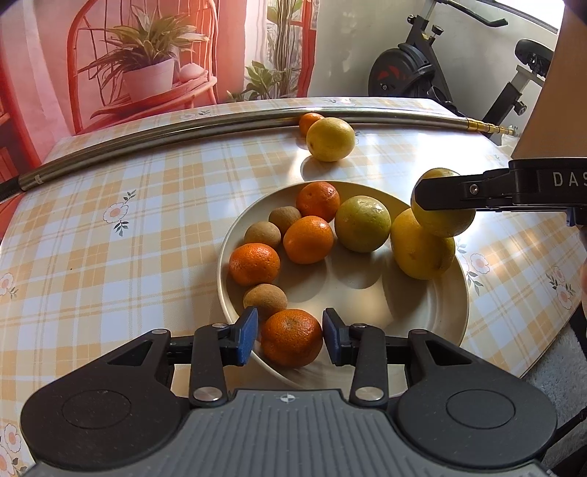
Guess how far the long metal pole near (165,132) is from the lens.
Roughly 32.4 centimetres.

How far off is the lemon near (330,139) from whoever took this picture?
Roughly 29.4 centimetres.

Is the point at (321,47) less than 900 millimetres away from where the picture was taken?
No.

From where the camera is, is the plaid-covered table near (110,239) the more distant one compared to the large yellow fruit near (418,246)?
Yes.

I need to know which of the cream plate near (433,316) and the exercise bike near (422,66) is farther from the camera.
The exercise bike.

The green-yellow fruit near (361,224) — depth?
Roughly 21.2 centimetres.

